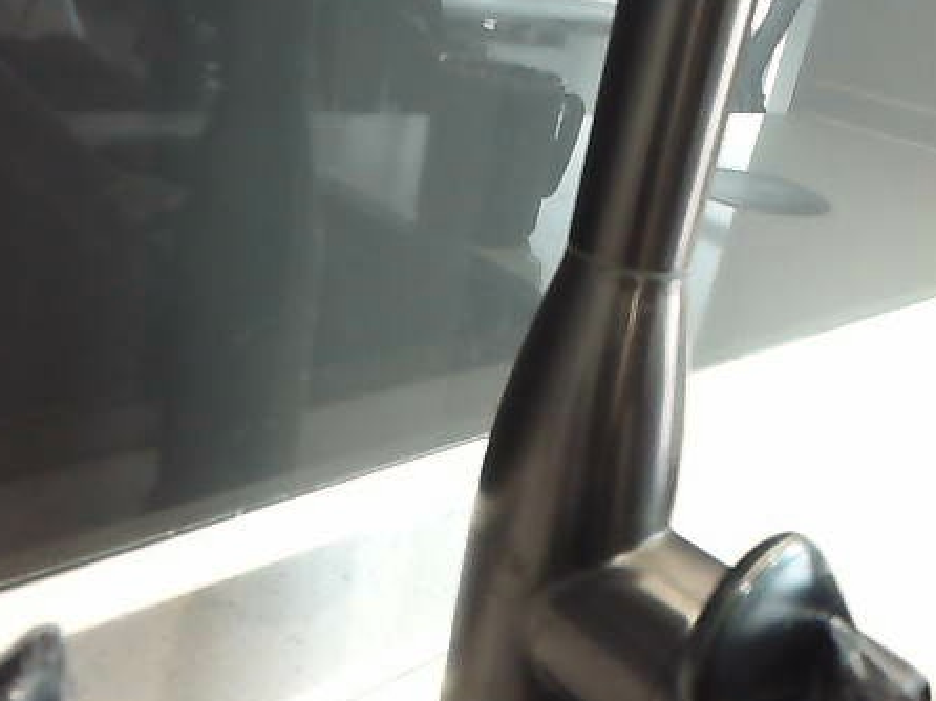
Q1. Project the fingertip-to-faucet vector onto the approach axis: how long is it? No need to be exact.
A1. about 6 cm

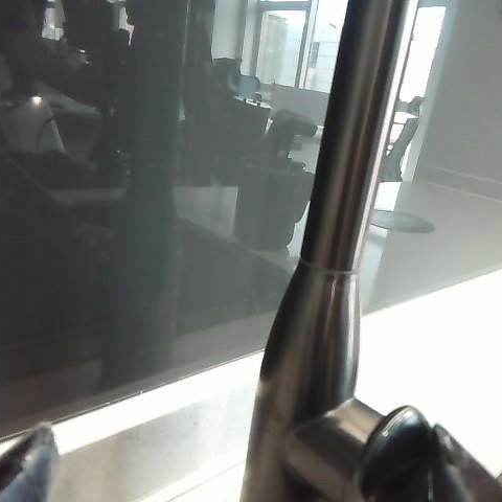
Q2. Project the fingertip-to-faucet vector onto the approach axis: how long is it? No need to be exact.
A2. about 5 cm

